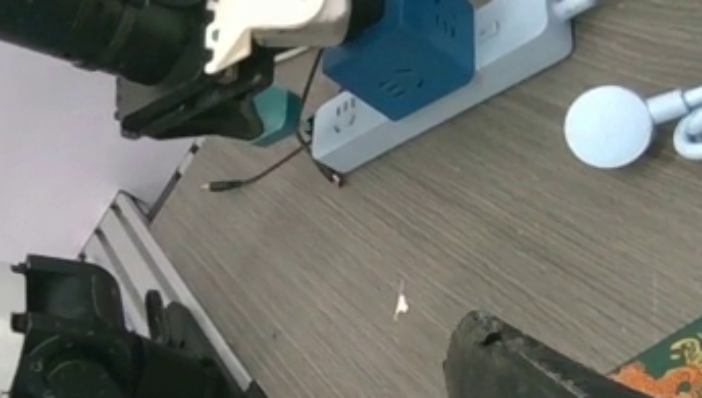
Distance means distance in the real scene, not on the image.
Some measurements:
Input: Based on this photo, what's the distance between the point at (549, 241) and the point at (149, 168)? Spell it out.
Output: nineteen inches
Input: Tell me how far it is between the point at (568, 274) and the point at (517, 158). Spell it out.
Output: three inches
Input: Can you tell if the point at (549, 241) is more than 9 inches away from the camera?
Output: yep
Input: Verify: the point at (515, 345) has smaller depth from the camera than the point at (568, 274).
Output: yep
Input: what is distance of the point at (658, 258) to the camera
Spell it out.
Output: sixteen inches
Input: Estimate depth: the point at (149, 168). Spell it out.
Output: thirty-three inches
